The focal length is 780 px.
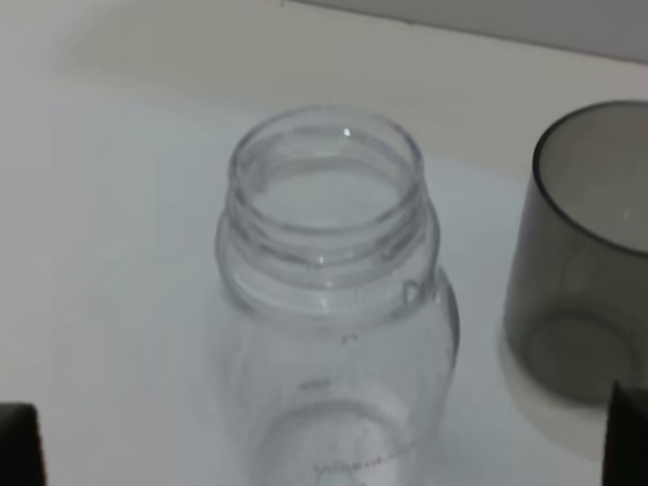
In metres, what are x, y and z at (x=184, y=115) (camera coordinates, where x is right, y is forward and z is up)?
(-0.076, 0.424, 0.070)

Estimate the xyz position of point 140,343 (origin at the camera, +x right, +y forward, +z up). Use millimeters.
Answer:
(-76, 320, -41)

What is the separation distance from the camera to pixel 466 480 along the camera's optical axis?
0.921ft

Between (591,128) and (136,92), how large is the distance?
261 mm

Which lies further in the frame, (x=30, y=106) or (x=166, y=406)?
(x=30, y=106)

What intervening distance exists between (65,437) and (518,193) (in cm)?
23.3

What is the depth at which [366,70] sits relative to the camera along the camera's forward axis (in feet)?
1.485

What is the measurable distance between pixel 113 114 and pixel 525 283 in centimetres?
25.0

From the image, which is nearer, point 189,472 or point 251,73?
point 189,472

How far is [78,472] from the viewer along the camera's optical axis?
28.2 cm

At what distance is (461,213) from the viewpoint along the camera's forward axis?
373 millimetres

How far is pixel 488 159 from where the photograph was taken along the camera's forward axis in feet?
1.314

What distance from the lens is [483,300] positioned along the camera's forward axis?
33.7 centimetres

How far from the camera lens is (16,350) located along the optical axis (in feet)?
1.045

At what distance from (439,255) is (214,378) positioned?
0.117 metres

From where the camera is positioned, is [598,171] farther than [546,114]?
No

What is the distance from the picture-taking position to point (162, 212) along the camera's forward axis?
1.222 feet

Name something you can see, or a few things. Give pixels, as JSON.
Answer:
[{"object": "bottle", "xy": [331, 279]}]
